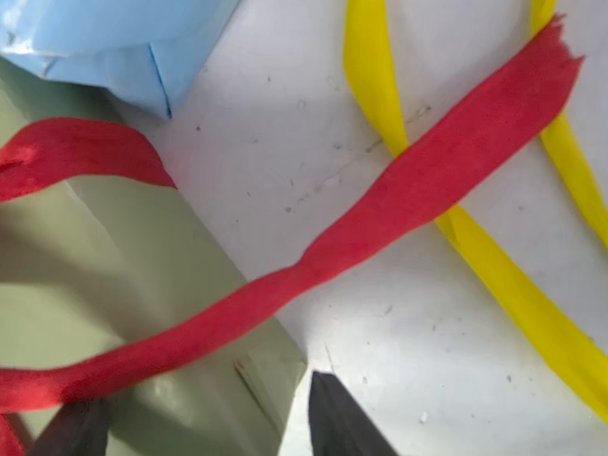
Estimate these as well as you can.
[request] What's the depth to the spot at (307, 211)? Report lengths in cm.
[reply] 14.3 centimeters
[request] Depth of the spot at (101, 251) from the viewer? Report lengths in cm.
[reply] 9.0 centimeters
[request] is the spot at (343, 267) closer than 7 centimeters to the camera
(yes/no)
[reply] no
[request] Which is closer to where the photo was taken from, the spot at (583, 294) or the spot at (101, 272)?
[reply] the spot at (101, 272)
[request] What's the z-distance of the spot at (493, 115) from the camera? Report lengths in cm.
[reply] 12.8 centimeters
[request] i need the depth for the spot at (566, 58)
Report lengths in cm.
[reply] 12.6 centimeters
